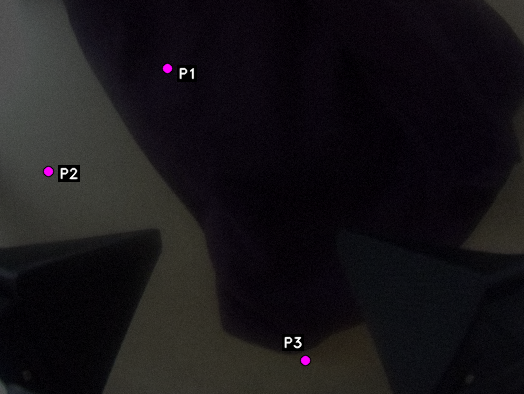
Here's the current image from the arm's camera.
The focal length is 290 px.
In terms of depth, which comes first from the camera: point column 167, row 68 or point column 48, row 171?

point column 167, row 68

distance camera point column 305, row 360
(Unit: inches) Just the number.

6.4

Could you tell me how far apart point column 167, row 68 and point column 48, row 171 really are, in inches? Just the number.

4.3

